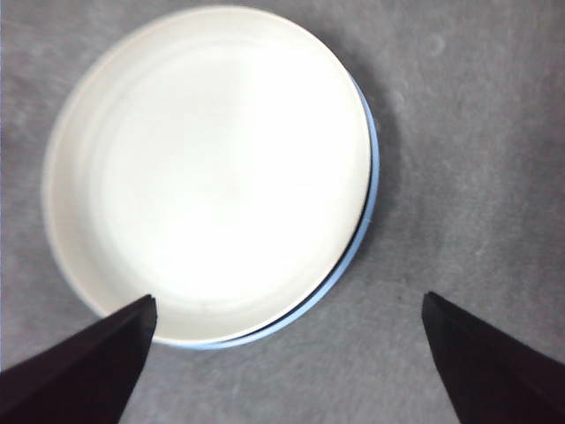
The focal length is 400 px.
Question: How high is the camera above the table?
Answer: About 0.232 m.

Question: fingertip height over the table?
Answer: About 0.111 m.

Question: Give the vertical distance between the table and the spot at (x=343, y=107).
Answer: About 0.018 m.

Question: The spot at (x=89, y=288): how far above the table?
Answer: About 0.026 m.

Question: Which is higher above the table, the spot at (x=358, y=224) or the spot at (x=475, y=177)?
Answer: The spot at (x=358, y=224).

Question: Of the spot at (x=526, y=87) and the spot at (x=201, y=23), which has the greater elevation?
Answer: The spot at (x=201, y=23).

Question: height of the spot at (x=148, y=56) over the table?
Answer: About 0.015 m.

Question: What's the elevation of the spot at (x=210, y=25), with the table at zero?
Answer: About 0.022 m.

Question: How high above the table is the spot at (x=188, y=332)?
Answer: About 0.018 m.

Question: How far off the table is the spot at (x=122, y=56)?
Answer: About 0.020 m.

